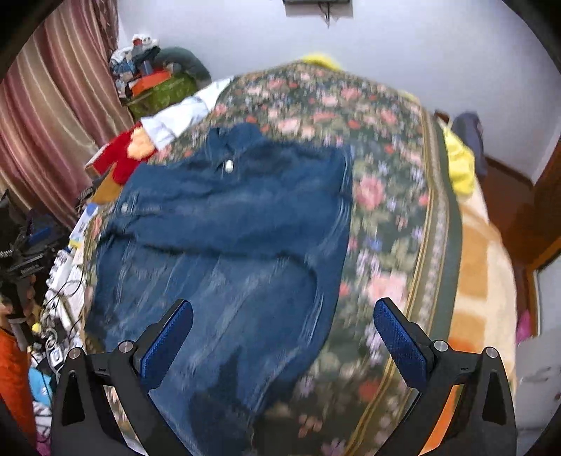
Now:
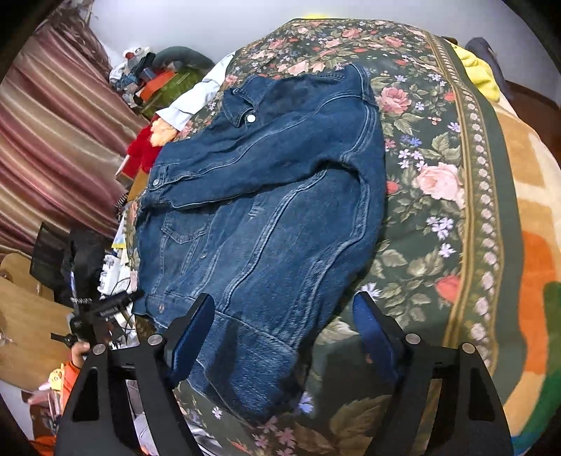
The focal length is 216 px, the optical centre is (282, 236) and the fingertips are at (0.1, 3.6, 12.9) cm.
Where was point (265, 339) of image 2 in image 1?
[229, 416]
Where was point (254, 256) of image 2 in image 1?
[217, 335]
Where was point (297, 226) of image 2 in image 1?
[256, 317]
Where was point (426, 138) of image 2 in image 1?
[388, 241]
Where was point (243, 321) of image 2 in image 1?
[208, 394]
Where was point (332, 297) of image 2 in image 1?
[279, 394]
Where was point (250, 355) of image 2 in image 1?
[217, 425]
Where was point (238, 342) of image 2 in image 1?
[207, 412]
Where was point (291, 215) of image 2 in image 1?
[252, 304]
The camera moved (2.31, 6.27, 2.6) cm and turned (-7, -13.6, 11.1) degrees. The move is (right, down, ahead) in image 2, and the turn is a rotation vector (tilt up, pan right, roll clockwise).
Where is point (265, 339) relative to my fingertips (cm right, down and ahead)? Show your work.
Same point in image 1: (229, 416)
Lens distortion: too large to triangulate
Estimated depth ≈ 11.9 cm
Right of the camera ≈ -1.0 cm
Down from the camera ≈ 6.2 cm
Offset = (right, down, depth) - fingertips = (-1.0, 6.2, 11.9) - (0.1, 3.6, 12.9) = (-1.1, 2.6, -1.0) cm
Is that point where the fingertips would close? no
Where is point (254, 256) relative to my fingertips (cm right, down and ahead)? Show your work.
Same point in image 1: (217, 335)
Lens distortion: too large to triangulate
Estimated depth ≈ 18.0 cm
Right of the camera = (x - centre x) × depth / focal length = (254 - 282) × 18.0 / 216 = -2.3 cm
Down from the camera = (y - centre y) × depth / focal length = (256 - 236) × 18.0 / 216 = 1.7 cm
Offset = (right, down, depth) - fingertips = (-2.3, 1.7, 18.0) - (0.1, 3.6, 12.9) = (-2.4, -1.9, 5.1) cm
Is that point where the fingertips would close? no
